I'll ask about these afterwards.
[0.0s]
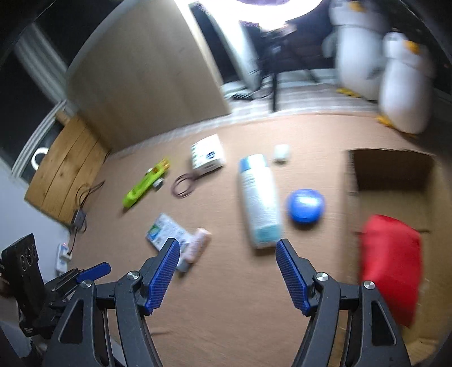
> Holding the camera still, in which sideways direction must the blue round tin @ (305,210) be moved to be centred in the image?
left
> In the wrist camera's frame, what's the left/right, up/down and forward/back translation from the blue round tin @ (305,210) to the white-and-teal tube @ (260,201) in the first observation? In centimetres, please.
5.8 to the left, then 1.3 up, then 2.0 forward
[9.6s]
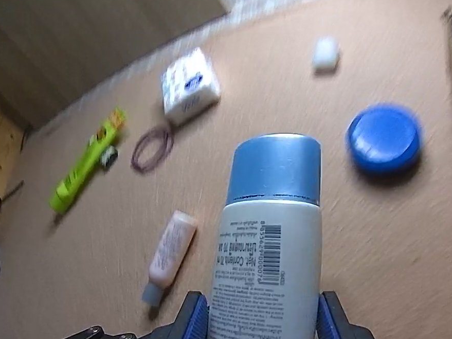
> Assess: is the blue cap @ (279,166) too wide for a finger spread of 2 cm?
yes
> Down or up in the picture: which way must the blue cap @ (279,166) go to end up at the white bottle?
down
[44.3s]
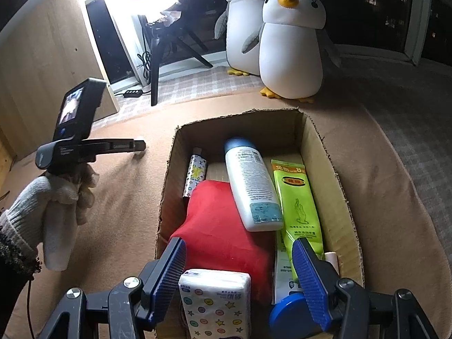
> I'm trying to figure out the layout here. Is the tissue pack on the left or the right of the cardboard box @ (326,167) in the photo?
left
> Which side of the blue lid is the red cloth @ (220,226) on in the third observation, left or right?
left
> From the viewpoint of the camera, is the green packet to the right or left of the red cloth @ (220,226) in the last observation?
right
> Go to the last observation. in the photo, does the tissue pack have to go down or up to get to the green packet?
up
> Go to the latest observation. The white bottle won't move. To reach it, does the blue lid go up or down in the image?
up
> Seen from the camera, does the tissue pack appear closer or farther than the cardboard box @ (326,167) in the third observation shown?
closer
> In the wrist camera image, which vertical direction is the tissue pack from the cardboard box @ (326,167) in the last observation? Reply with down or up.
down
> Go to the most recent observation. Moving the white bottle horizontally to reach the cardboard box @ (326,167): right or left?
right
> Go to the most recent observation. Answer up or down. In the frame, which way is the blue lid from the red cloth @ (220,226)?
down
